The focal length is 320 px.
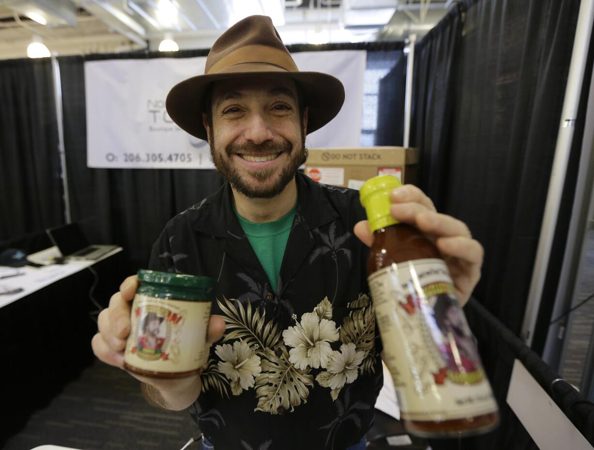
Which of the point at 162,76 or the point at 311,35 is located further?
the point at 311,35

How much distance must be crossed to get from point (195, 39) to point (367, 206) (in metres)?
4.19

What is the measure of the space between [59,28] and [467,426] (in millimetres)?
5026

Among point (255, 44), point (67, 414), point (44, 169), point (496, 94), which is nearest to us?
point (255, 44)

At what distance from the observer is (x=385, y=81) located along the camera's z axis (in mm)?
2576

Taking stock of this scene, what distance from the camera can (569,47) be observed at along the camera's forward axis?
3.55 ft

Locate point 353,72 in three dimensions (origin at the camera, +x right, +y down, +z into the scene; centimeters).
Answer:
(45, -121, 251)

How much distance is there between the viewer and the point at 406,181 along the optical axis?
211cm

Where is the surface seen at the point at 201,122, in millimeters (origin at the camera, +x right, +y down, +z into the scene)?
(-323, -347, 1073)

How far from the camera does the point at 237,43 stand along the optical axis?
859 mm

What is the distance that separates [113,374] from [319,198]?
93.6 inches

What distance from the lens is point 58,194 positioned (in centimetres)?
316

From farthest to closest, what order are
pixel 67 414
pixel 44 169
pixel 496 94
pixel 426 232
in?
pixel 44 169 → pixel 67 414 → pixel 496 94 → pixel 426 232

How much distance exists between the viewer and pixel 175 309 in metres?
0.50

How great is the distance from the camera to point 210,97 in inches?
35.7

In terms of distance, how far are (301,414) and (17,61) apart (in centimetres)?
397

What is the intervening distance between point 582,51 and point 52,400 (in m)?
3.24

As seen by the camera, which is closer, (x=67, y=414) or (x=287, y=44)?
(x=67, y=414)

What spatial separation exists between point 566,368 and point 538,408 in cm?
54

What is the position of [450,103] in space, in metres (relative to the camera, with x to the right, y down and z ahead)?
(0.92, -0.73, 1.89)

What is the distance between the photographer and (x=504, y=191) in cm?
137

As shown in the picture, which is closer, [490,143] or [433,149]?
[490,143]

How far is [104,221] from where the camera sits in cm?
306
